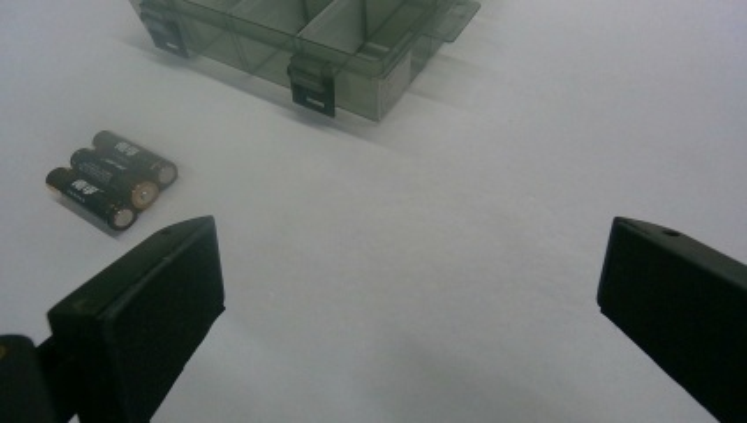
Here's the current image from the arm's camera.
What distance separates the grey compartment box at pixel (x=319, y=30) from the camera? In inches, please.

8.2 in

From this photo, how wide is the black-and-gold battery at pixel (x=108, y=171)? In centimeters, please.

1.4 cm

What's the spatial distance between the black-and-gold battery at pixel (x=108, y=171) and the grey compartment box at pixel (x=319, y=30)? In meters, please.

0.131 m

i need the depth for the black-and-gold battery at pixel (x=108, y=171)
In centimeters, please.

18.8 cm

